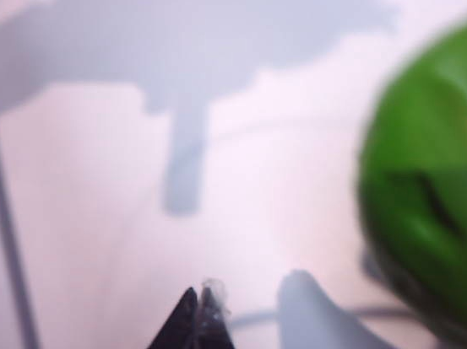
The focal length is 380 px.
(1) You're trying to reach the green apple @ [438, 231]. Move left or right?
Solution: Right.
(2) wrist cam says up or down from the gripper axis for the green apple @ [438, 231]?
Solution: Up.
